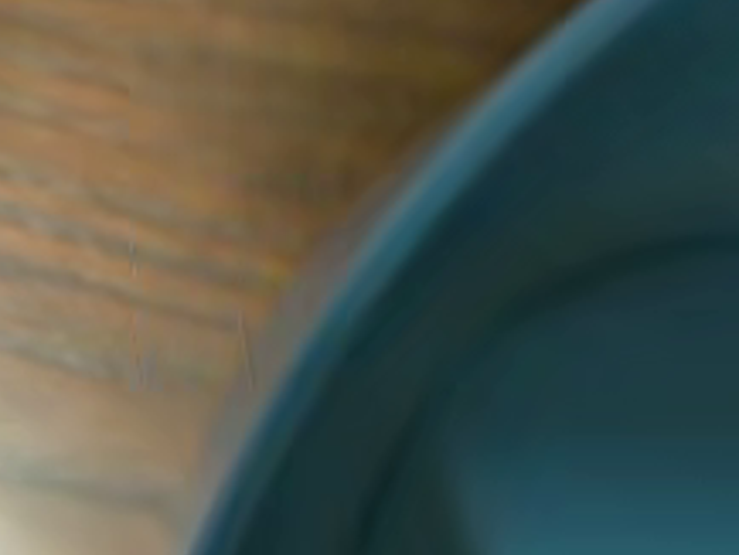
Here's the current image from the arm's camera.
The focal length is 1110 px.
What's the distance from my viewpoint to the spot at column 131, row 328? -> The spot at column 131, row 328 has a depth from the camera of 15.0 cm.
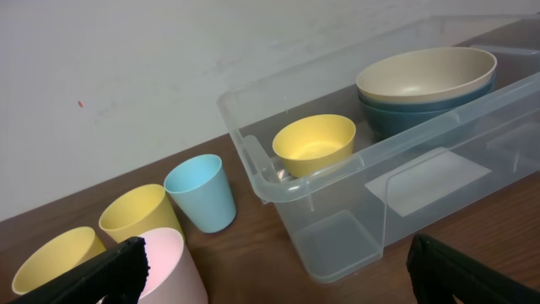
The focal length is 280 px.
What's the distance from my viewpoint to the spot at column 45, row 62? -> The spot at column 45, row 62 has a depth from the camera of 48.2 cm.
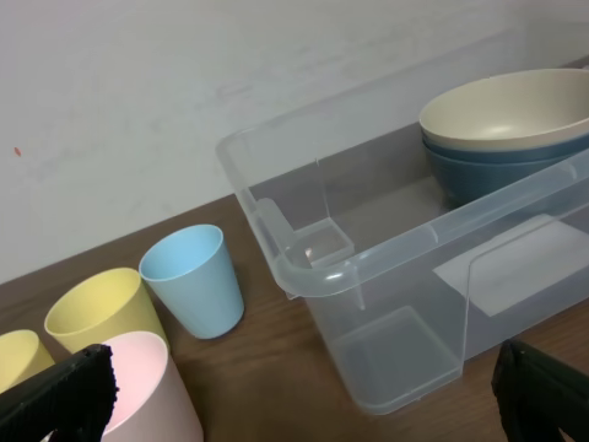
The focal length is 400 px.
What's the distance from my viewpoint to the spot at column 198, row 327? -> The spot at column 198, row 327 has a depth from the camera of 35.1 cm.
